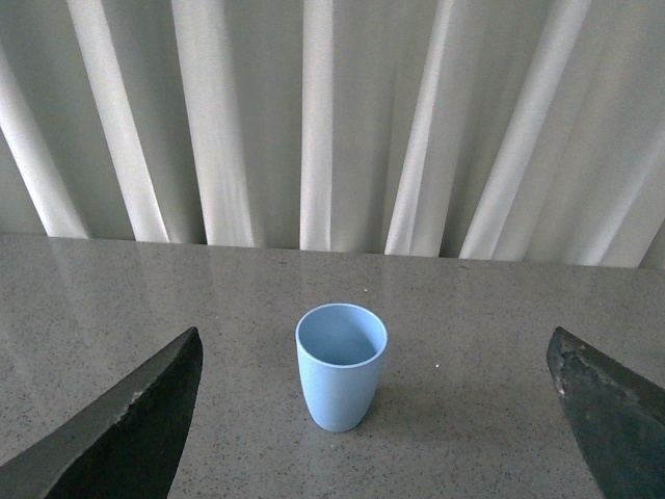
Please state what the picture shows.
The picture shows a light blue cup standing on a speckled grey surface in front of a pale curtain, with dark gripper fingers at the lower corners.
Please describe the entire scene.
A single light blue, tapered cup stands upright on a speckled grey-brown surface. Behind it hangs a pale grey curtain with vertical folds. Two dark, textured gripper fingers extend into view from the lower left and lower right corners.
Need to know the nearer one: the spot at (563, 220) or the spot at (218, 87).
the spot at (218, 87)
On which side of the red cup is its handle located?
The cup is light blue and has no visible handle.
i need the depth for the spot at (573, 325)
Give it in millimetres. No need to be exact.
about 529 mm
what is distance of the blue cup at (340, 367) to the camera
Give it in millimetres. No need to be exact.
about 323 mm
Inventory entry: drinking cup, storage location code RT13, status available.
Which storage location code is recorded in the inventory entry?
The recorded storage location code is RT13.
